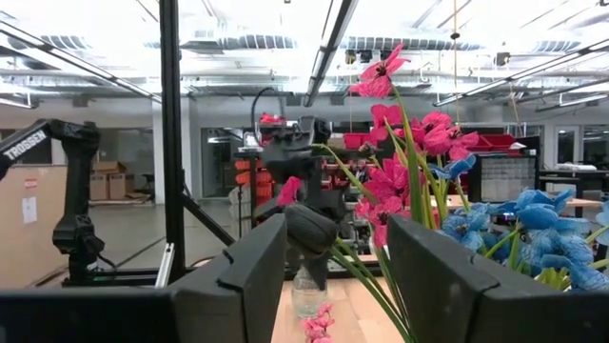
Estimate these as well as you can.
For this image, determine the depth of the surface at column 335, row 110.
16.9 feet, roughly.
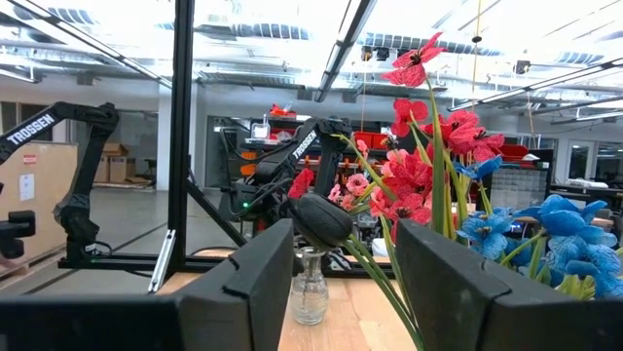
For this image, determine the depth of the surface at column 274, row 234.
0.3 feet, roughly.
